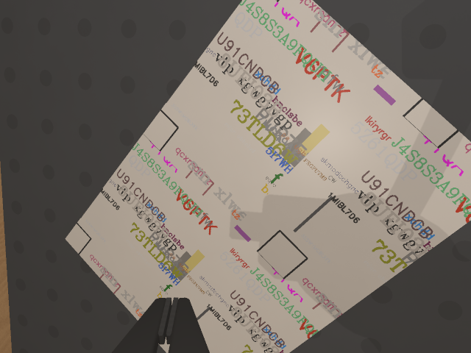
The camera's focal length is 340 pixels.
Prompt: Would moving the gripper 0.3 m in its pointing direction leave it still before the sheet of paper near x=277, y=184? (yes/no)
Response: No

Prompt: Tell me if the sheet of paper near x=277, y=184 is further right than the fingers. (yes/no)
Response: Yes

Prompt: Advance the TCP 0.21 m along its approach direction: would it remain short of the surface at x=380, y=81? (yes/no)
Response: No

